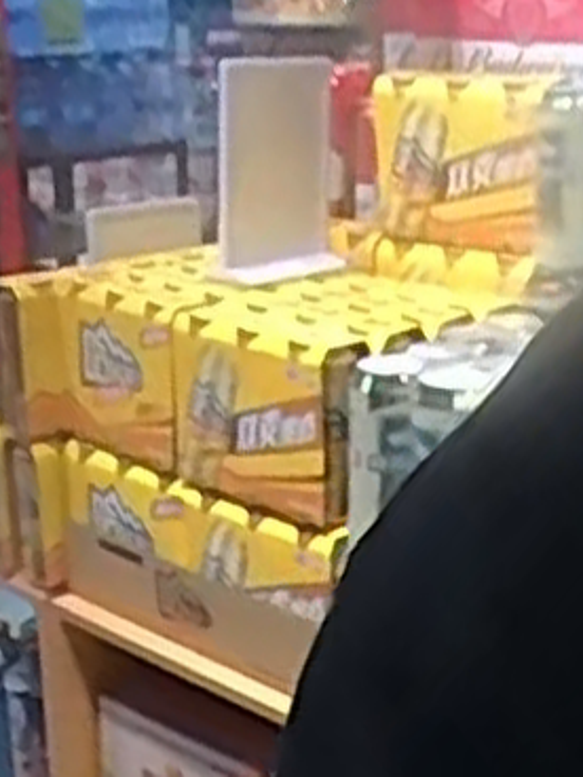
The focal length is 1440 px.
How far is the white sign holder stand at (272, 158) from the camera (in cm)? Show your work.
Edge pixels: (280, 57), (280, 281)
Actual size ≈ 21.9 cm
Apparent size = 281 - 57 = 224 px
Distance from the camera = focal length · actual size / apparent size = 1440 · 21.9 / 224 = 140.8 cm
